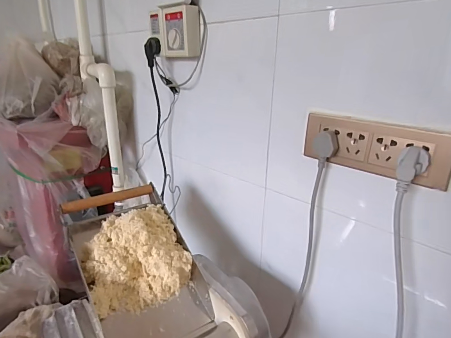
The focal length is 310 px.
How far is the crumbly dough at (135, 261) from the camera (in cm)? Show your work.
Edges: (89, 289), (192, 257)
Real size ≈ 19.5 cm
Size in pixels = √((192 - 89)² + (289 - 257)²) = 108 px
Depth = focal length × real size / size in pixels = 310 × 19.5 / 108 = 56.0 cm
